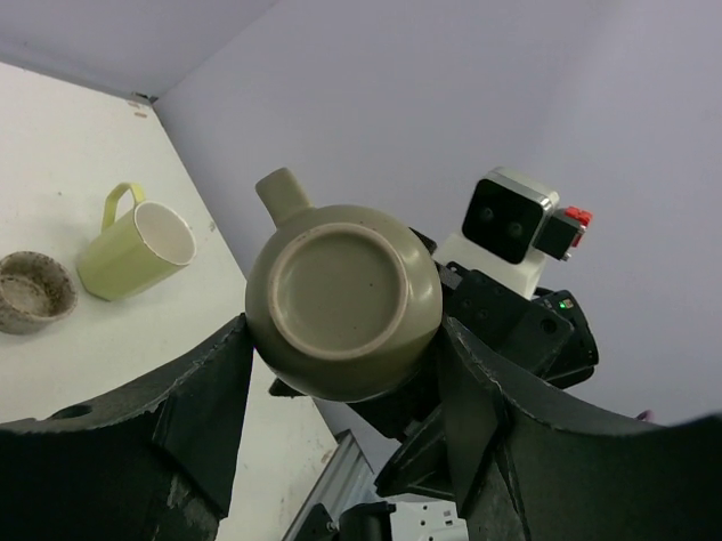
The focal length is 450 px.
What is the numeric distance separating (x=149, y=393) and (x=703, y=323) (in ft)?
2.679

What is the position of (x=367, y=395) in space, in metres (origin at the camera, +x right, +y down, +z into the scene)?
(0.002, 0.038, 0.134)

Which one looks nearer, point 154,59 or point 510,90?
point 510,90

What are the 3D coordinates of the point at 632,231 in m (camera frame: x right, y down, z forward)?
(0.422, -0.061, 0.679)

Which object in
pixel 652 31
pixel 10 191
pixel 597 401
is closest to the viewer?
pixel 10 191

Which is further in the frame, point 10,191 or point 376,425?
point 10,191

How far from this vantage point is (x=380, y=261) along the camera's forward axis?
5.15 inches

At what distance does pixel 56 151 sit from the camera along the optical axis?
564 millimetres

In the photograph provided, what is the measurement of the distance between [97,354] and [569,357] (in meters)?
0.460

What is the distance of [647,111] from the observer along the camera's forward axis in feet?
2.140

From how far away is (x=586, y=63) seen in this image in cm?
66.6

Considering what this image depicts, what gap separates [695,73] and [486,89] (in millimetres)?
292

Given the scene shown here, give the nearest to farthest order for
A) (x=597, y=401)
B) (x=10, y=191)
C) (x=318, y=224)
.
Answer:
(x=318, y=224) < (x=10, y=191) < (x=597, y=401)

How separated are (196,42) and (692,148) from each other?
0.812 metres

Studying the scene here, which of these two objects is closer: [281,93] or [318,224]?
[318,224]

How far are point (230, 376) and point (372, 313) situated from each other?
4.3 centimetres

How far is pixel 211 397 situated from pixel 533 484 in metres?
0.073

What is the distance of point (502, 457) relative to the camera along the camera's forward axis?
84mm

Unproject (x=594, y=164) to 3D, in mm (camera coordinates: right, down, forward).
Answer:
(363, -164, 681)

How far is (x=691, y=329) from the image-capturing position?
2.214 ft

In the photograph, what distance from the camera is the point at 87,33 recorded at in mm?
634

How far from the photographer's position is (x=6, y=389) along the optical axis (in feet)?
1.258

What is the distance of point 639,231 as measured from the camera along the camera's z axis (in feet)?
2.221
